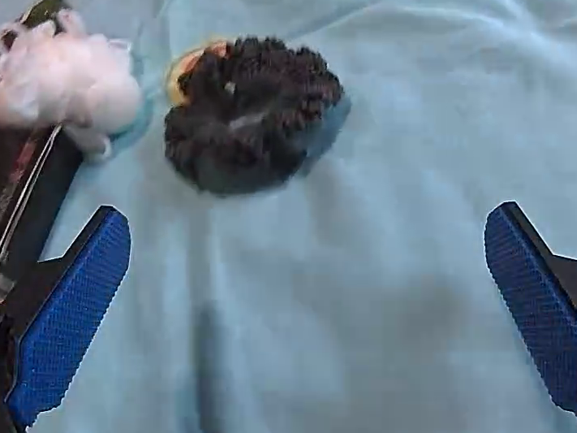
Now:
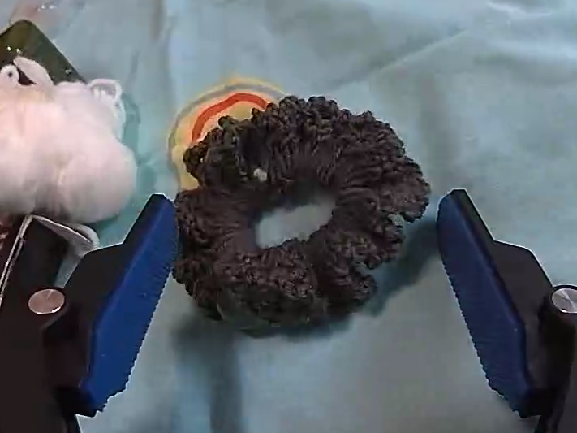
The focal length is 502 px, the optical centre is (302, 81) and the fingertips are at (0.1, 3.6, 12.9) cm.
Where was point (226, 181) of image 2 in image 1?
[207, 90]
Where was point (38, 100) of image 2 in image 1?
[73, 41]
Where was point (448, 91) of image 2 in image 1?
[366, 35]
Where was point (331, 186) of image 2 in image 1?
[277, 89]
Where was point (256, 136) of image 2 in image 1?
[228, 62]
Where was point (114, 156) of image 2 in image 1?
[125, 84]
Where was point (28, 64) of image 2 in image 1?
[65, 19]
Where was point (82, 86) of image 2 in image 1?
[103, 37]
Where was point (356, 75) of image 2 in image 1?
[303, 31]
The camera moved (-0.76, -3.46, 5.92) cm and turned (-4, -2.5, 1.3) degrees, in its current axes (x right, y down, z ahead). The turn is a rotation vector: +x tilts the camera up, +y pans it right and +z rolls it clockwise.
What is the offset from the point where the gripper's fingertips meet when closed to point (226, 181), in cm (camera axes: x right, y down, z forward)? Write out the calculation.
In image 1: (207, 90)
Lens distortion: small
Without the rotation = (207, 90) rotated by (4, 2.5, -1.3) degrees = (229, 57)
Disparity in y = 57 - 181 = -124 px
Pixels from centre = 57 - 81 = -24 px
Depth = (focal length × move down - pixels from centre × move ahead) / disparity = (502 × (-3.46) - (-24) × 5.92) / (-124) = (-1736.92 - (-142.08)) / (-124) = -1594.84 / (-124) = 12.9 cm
Right of the camera = (x - centre x) × depth / focal length = (226 - 302) × 12.9 / 502 = -2.0 cm
Down from the camera = (y - centre y) × depth / focal length = (181 - 81) × 12.9 / 502 = 2.6 cm
Offset = (right, down, depth) - fingertips = (-2.0, 2.6, 12.9) - (0.1, 3.6, 12.9) = (-2.1, -1.0, 0.0) cm
Would the fingertips close on that exact spot? maybe
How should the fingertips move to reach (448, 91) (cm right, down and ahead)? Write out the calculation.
In image 1: (366, 35)
Lens distortion: small
Without the rotation = (366, 35) rotated by (4, 2.5, -1.3) degrees = (388, -3)
Disparity in y = -3 - 91 = -94 px
Pixels from centre = -3 - 81 = -84 px
Depth = (focal length × move down - pixels from centre × move ahead) / disparity = (502 × (-3.46) - (-84) × 5.92) / (-94) = (-1736.92 - (-497.28)) / (-94) = -1239.64 / (-94) = 13.2 cm
Right of the camera ≈ 4.0 cm
Down from the camera ≈ 0.3 cm
Offset = (right, down, depth) - fingertips = (4.0, 0.3, 13.2) - (0.1, 3.6, 12.9) = (3.9, -3.3, 0.3) cm
Would the fingertips close on that exact spot? no
